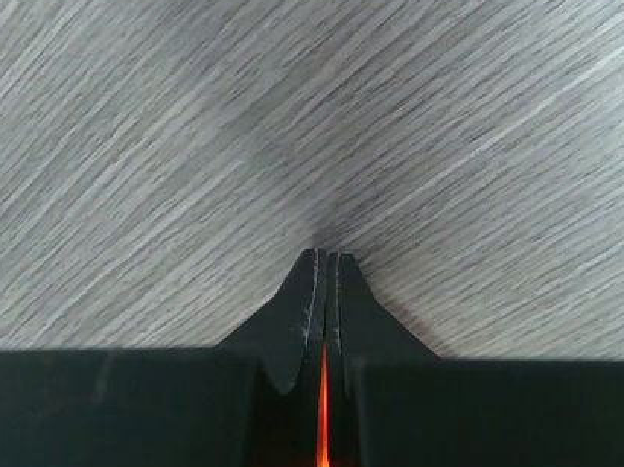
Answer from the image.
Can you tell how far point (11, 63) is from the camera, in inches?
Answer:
6.0 in.
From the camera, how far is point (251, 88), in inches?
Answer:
5.6 in.
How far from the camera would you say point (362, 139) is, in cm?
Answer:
13.9 cm.
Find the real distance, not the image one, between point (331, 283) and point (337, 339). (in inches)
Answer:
1.2 in.
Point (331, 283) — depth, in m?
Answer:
0.121 m.
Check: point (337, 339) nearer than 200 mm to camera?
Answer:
Yes.
